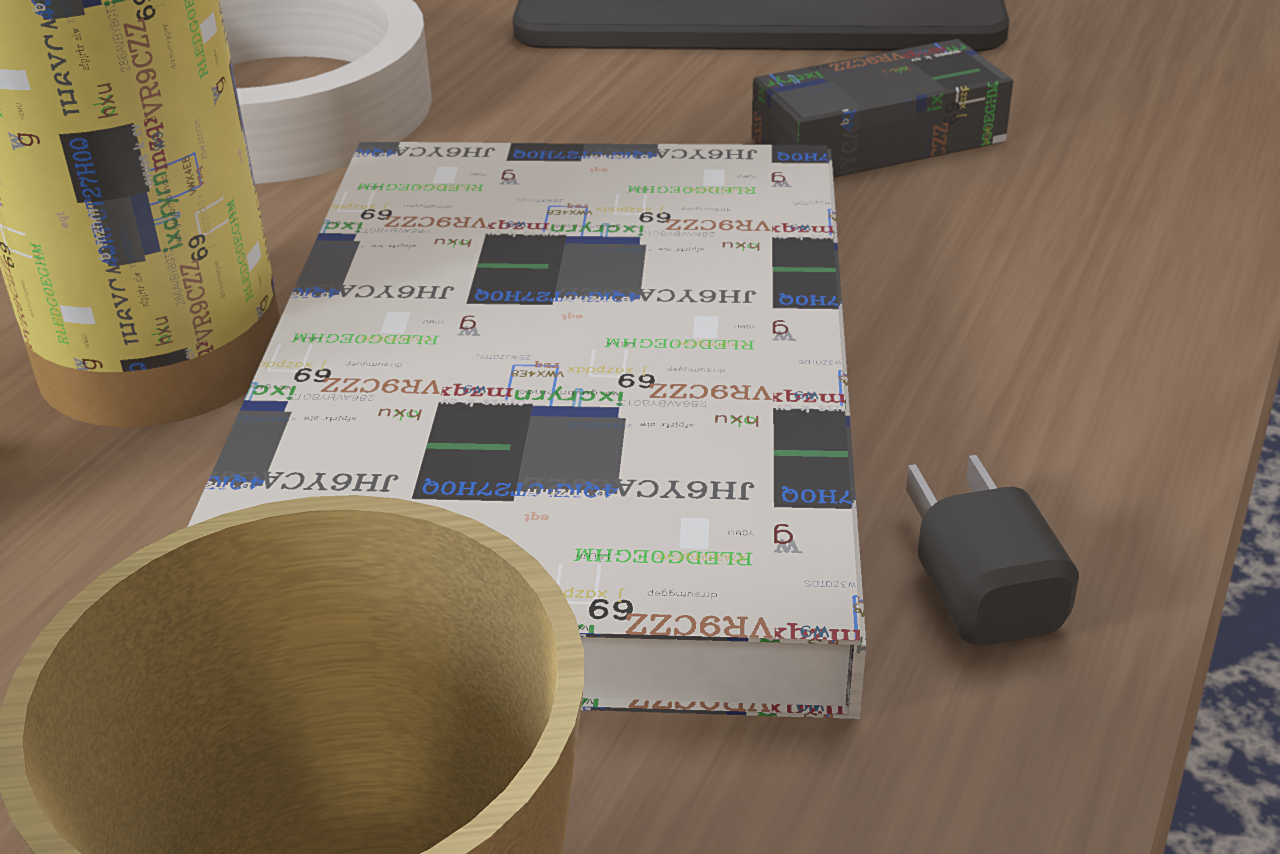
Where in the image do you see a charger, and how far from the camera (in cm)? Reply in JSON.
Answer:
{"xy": [993, 559], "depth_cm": 28.1}

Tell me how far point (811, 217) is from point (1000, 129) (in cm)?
9.6

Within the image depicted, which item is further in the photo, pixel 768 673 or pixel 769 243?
pixel 769 243

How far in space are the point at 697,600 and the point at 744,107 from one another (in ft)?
0.771

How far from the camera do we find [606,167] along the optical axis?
402 millimetres

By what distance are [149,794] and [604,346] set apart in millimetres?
157

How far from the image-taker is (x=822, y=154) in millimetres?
405

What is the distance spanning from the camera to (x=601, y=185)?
39.4 cm

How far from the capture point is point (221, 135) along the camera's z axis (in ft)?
1.079

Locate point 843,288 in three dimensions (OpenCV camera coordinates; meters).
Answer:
(0.050, -0.034, 0.389)

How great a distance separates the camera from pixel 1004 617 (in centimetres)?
28.3

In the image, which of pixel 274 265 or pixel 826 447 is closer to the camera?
pixel 826 447

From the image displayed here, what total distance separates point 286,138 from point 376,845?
0.822 ft

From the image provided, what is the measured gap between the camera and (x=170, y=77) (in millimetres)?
311

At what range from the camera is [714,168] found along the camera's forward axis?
15.76 inches

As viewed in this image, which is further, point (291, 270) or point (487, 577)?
point (291, 270)

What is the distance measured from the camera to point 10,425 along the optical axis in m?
0.352

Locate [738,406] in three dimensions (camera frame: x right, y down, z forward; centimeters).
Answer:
(2.0, -0.4, 31.9)
